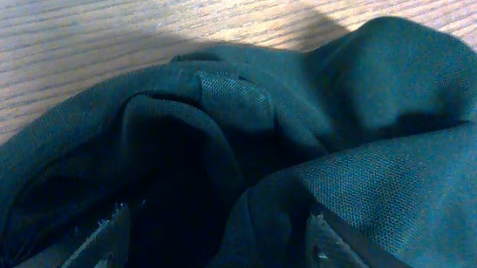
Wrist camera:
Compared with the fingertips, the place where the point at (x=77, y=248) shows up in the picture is lower.
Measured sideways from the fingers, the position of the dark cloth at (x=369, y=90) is 0.084 m to the right.
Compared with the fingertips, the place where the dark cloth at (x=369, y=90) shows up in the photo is higher.
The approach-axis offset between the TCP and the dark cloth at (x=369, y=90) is 0.072 m.
